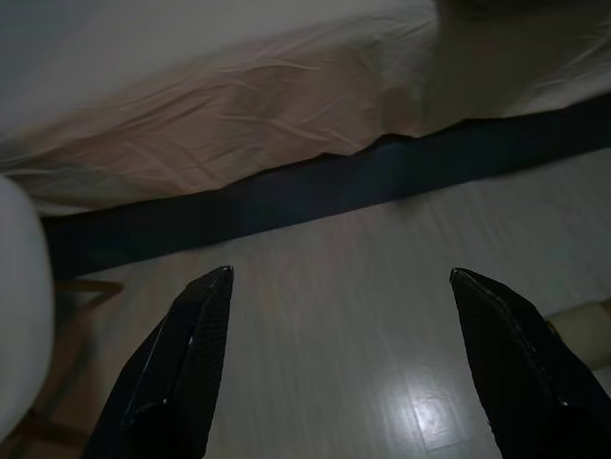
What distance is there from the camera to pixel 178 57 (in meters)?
0.627

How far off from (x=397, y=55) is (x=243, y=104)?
9.98 inches

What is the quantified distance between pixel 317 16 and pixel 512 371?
0.644 m

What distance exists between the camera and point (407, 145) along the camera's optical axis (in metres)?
0.790

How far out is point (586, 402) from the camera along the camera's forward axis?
0.213 ft

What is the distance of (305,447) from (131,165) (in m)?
0.569

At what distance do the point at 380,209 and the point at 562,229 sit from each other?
39.0 centimetres

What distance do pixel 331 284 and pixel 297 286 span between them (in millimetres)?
74

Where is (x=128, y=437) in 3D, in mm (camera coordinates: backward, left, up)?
(-61, 27, -31)

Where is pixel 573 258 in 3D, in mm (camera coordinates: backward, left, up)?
(-822, -557, -60)

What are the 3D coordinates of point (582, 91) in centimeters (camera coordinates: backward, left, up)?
(-73.4, -51.6, 25.7)

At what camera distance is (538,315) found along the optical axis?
85 mm

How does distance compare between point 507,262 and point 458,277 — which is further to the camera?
point 507,262

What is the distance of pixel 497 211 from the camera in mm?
890

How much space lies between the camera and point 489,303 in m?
0.092

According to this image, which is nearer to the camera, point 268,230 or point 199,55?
point 199,55

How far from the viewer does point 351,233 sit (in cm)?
90.9

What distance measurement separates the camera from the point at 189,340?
0.077 metres

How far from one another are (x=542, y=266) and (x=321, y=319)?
1.535 ft

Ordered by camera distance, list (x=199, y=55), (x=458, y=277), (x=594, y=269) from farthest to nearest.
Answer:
1. (x=594, y=269)
2. (x=199, y=55)
3. (x=458, y=277)

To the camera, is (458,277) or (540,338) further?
(458,277)

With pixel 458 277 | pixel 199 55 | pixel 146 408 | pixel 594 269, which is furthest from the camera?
pixel 594 269

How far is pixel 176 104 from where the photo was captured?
616mm
